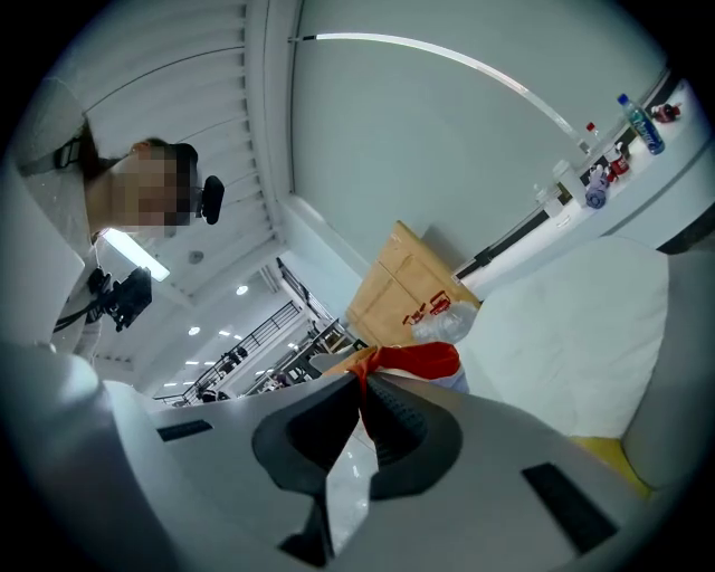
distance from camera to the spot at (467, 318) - 31 in.
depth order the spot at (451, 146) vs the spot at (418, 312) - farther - The spot at (418, 312).
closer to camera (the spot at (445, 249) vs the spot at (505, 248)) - The spot at (505, 248).
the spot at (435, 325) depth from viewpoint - 37 in.
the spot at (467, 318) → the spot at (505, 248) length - 22 in.
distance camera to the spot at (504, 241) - 33 in.
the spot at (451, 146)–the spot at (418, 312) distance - 41 in.
